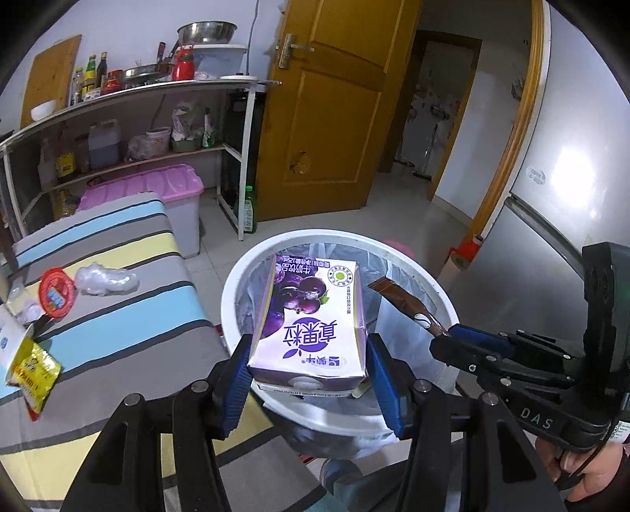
- real distance the door at (326, 110) to the point at (415, 142): 2.442 meters
- distance camera to the milk carton at (310, 315): 0.113 meters
- the tablecloth at (131, 321) camera depth: 0.162 meters
- depth of the door at (326, 110): 0.996 meters
